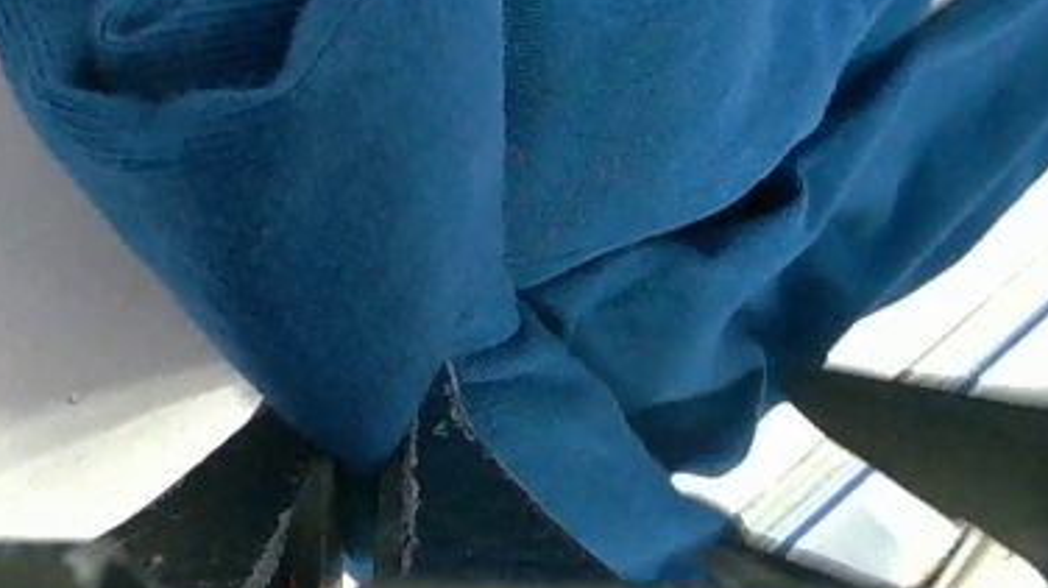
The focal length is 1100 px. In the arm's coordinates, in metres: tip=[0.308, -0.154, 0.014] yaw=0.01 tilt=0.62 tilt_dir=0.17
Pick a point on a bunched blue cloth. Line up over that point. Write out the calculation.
Bunched blue cloth: at (458, 29)
Going straight down, the gripper lands at: (352, 324)
Error right in the picture ≈ -0.002 m
Error up in the picture ≈ 0.065 m
Picture right, in the arm's axes = (cos(yaw), sin(yaw)) = (cos(0.01), sin(0.01)) = (1.000, 0.010)
Picture up, in the arm's axes = (-sin(yaw), cos(yaw)) = (-0.010, 1.000)
Move = error right × picture right + error up × picture up = -0.002 × (1.000, 0.010) + 0.065 × (-0.010, 1.000) = (-0.003, 0.065) m
New position = tip + move = (0.308, -0.154) + (-0.003, 0.065) = (0.305, -0.089) m
Length of the move = √((-0.003)² + 0.065²) = 0.065 m
Lined up to begin with (within 0.02 m)? 0.065 ≥ 0.02, so no
